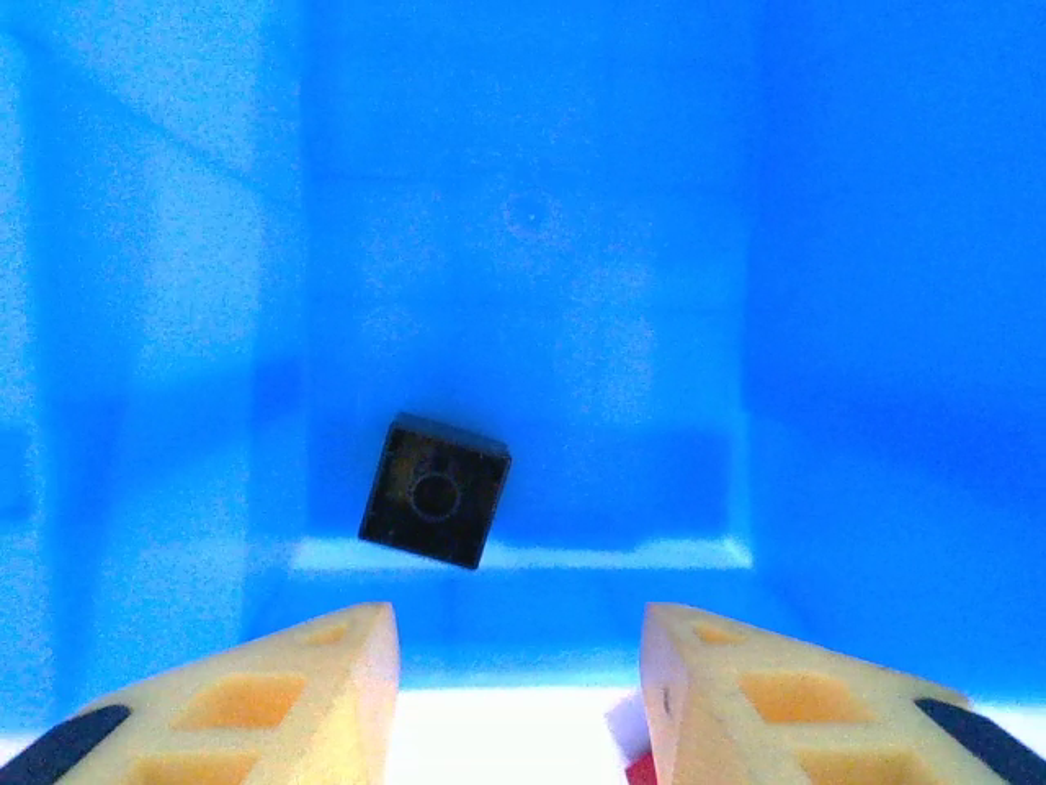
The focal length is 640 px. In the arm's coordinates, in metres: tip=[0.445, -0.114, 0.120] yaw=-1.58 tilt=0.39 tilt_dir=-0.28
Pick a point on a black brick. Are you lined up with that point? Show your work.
Black brick: pixel (433, 493)
Spot straight below the gripper: (486, 509)
Gap right in the image ≈ -0.013 m
Gap up in the image ≈ 0.004 m
Image right, in the arm's axes = (cos(yaw), sin(yaw)) = (cos(-1.58), sin(-1.58)) = (-0.009, -1.000)
Image up, in the arm's axes = (-sin(yaw), cos(yaw)) = (1.000, -0.009)
Move = gap right × image right + gap up × image up = -0.013 × (-0.009, -1.000) + 0.004 × (1.000, -0.009) = (0.004, 0.013) m
Target = tip + move = (0.445, -0.114) + (0.004, 0.013) = (0.449, -0.101) m
Distance to move = √(0.004² + 0.013²) = 0.014 m
Lined up (within 0.02 m)? 0.014 < 0.02, so yes
